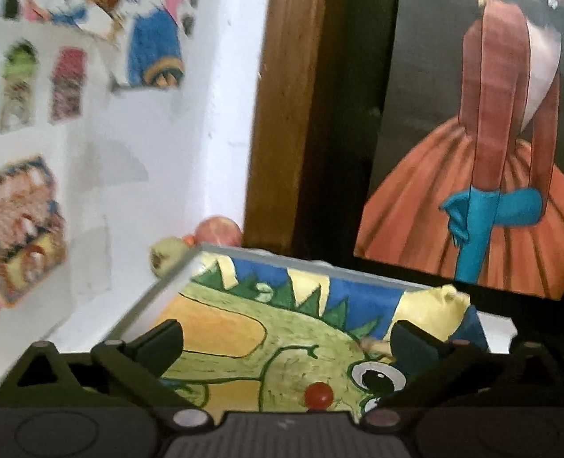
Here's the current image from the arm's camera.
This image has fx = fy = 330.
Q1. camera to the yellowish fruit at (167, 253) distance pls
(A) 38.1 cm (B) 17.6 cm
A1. (A) 38.1 cm

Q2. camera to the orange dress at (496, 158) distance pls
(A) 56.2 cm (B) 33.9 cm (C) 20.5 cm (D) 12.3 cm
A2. (A) 56.2 cm

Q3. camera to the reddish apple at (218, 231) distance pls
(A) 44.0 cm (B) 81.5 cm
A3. (A) 44.0 cm

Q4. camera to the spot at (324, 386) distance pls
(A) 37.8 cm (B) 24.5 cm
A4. (B) 24.5 cm

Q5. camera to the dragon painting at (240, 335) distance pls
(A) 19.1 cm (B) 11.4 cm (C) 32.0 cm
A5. (C) 32.0 cm

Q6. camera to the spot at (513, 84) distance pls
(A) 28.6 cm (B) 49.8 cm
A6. (B) 49.8 cm

